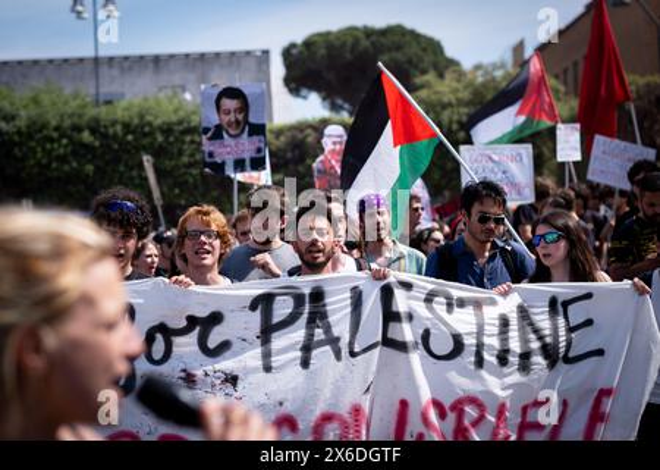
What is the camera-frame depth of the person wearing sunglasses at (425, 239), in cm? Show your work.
Edge pixels: (413, 247), (439, 227)
Real size across the line of sight ~ 27.5 cm
Apparent size = sqrt((439 - 413)**2 + (247 - 227)**2) = 33 px
Focal length ~ 960 px
Distance from the camera = focal length * real size / apparent size = 960 * 27.5 / 33 = 800.0 cm
